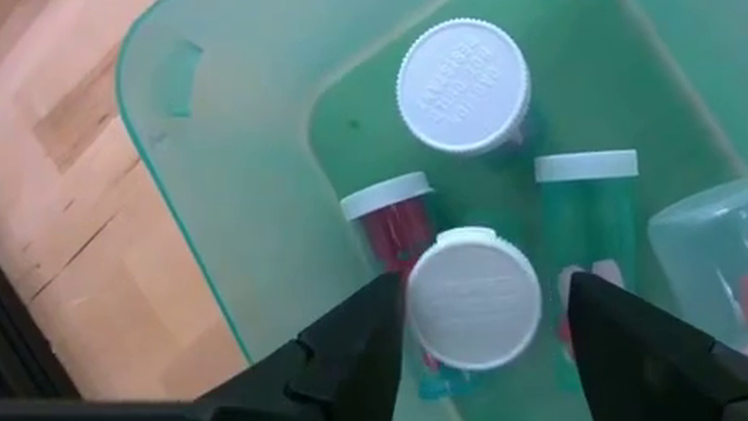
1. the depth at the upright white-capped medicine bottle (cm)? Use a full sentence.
Seen from the camera, the upright white-capped medicine bottle lies at a depth of 11.1 cm.
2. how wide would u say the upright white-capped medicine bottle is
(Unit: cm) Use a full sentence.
Side to side, the width of the upright white-capped medicine bottle is about 2.8 cm.
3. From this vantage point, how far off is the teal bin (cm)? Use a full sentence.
In this image, the depth of the teal bin is roughly 20.3 cm.
